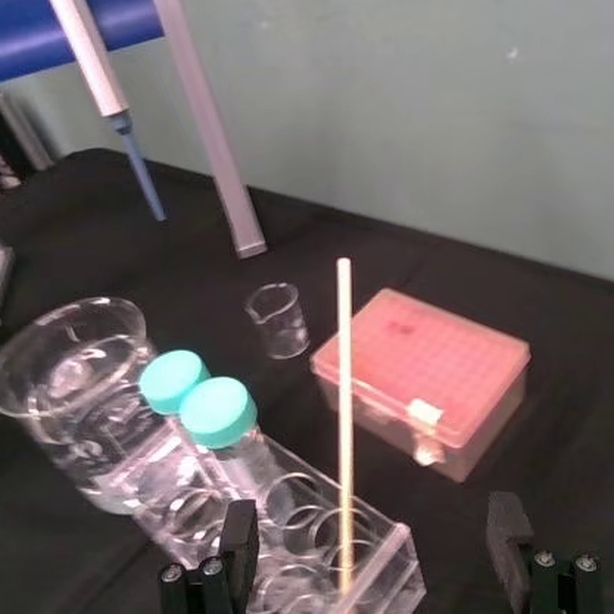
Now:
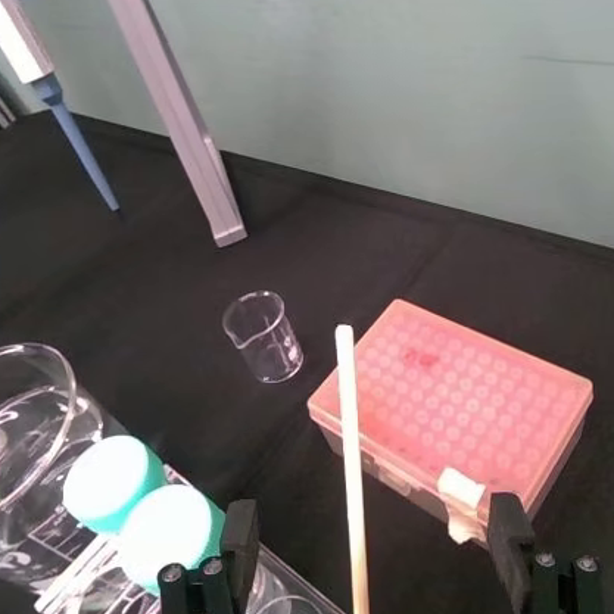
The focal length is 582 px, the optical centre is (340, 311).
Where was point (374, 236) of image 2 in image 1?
[371, 252]
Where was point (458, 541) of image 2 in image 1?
[422, 464]
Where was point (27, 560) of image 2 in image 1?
[99, 450]
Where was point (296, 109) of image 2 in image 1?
[310, 160]
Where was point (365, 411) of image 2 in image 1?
[357, 363]
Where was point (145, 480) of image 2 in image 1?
[197, 377]
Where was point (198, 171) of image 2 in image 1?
[231, 195]
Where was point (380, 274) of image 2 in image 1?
[374, 281]
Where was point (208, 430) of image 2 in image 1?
hidden
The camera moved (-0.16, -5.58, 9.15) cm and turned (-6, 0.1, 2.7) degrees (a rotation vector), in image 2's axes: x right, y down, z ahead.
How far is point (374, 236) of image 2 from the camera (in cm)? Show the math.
In image 1: (371, 252)
Lens distortion: small
Corrected for the turn = (371, 252) rotated by (6, -0.1, -2.7) degrees = (366, 188)
Shift in y = 188 − 236 = -48 px
Pixels from centre = 188 − 311 = -123 px
Depth = (focal length × move down − pixels from centre × move ahead) / shift = (582 × (-5.58) − (-123) × 9.15) / (-48) = (-3247.56 − (-1125.45)) / (-48) = -2122.11 / (-48) = 44.2 cm
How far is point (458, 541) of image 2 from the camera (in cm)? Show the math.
In image 1: (422, 464)
Lens distortion: small
Corrected for the turn = (422, 464) rotated by (6, -0.1, -2.7) degrees = (425, 396)
Shift in y = 396 − 541 = -145 px
Pixels from centre = 396 − 311 = 85 px
Depth = (focal length × move down − pixels from centre × move ahead) / shift = (582 × (-5.58) − 85 × 9.15) / (-145) = (-3247.56 − 777.75) / (-145) = -4025.31 / (-145) = 27.8 cm
